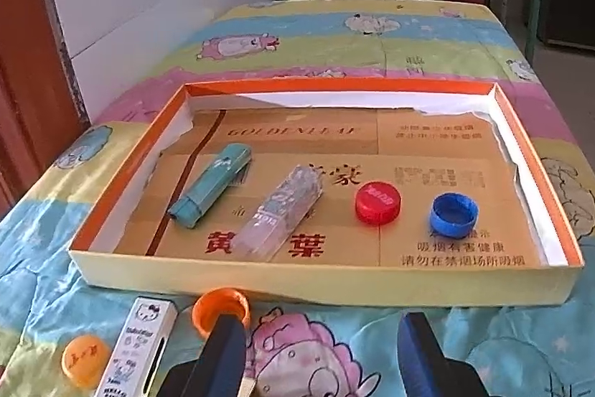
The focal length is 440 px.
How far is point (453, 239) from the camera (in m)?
0.271
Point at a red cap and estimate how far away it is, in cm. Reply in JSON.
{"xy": [375, 203], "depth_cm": 28.0}
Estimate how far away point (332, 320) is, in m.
0.228
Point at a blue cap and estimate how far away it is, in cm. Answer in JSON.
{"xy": [455, 212], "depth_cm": 28.2}
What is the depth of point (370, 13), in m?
0.674
